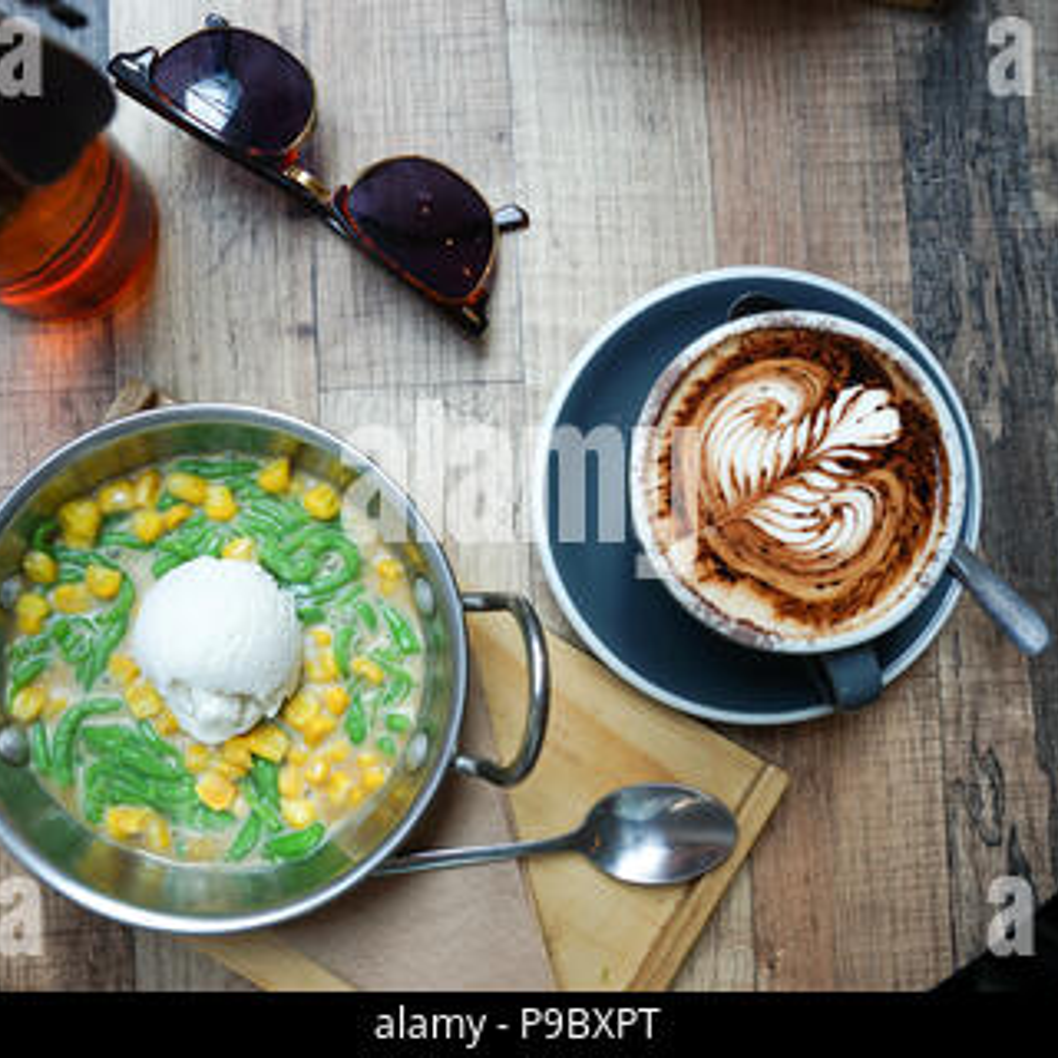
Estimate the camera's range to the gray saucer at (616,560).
0.607 meters.
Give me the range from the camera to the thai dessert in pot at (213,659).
0.581 meters.
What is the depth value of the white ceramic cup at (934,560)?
0.568 meters.
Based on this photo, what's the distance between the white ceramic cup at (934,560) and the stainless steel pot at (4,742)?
0.314 meters.
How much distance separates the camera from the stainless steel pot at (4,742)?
0.604 meters.
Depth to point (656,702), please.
0.611 meters.
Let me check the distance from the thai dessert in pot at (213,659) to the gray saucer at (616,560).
0.139 meters.
